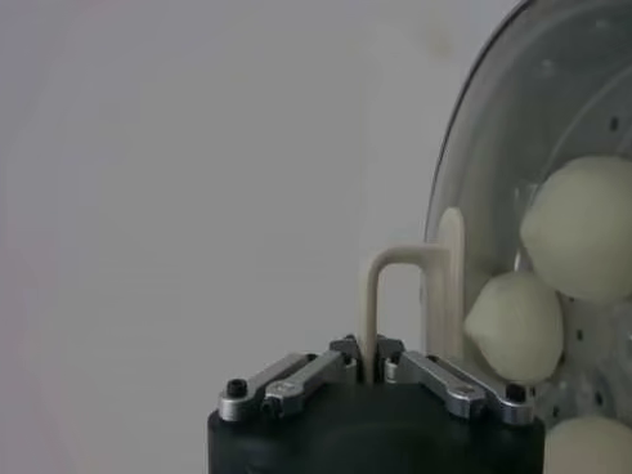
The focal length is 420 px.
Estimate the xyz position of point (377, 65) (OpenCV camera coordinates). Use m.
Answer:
(0.083, -0.229, 0.559)

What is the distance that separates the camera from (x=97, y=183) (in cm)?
54.4

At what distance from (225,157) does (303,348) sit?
0.258 meters

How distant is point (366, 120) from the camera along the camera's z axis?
1.813ft

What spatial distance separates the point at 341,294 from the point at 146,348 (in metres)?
0.245

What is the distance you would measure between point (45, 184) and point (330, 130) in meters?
0.358

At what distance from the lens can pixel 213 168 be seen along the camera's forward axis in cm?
54.7

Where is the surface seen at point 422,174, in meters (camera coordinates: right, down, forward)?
(0.140, -0.082, 0.546)

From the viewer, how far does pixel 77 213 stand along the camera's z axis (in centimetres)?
54.0

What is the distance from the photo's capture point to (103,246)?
1.761 feet

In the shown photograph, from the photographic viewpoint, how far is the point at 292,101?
0.556 metres

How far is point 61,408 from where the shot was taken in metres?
0.519

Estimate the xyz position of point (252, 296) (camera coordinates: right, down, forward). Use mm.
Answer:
(-77, 74, 532)

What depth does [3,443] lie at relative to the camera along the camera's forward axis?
1.690 ft

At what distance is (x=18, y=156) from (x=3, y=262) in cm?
13.0

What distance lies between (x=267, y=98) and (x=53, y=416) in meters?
0.463

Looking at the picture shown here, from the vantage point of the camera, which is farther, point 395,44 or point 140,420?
point 395,44

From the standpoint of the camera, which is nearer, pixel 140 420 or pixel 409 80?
pixel 140 420

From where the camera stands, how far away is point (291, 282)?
0.534 metres

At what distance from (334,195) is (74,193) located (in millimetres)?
321
